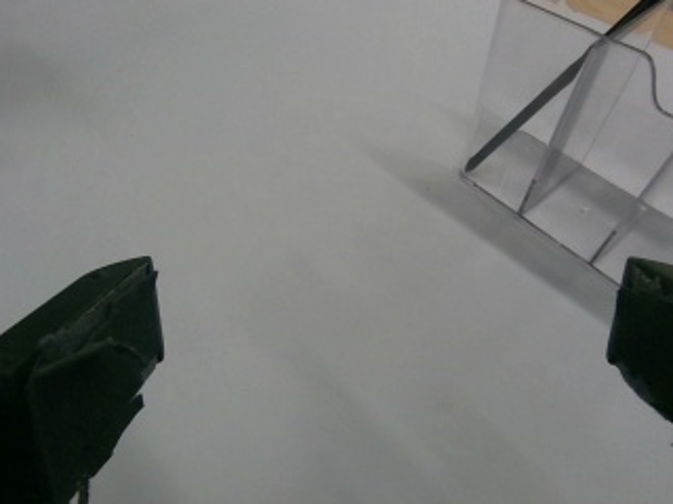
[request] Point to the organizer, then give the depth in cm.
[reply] (621, 135), 17.1 centimeters
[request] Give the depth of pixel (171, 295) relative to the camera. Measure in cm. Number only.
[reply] 22.0
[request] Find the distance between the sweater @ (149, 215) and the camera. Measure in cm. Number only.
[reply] no sweater visible
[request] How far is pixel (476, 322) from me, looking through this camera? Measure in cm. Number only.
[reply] 20.6
